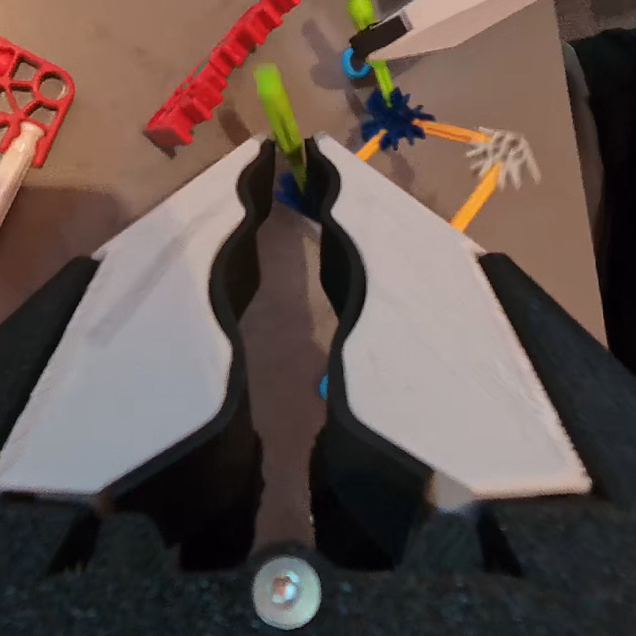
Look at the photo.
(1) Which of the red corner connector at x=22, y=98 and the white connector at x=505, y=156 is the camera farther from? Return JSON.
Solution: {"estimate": "white connector"}
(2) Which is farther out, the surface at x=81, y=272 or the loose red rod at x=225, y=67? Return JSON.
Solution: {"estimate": "loose red rod at x=225, y=67"}
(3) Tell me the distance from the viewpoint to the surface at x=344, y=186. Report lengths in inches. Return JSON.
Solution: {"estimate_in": 4.3}
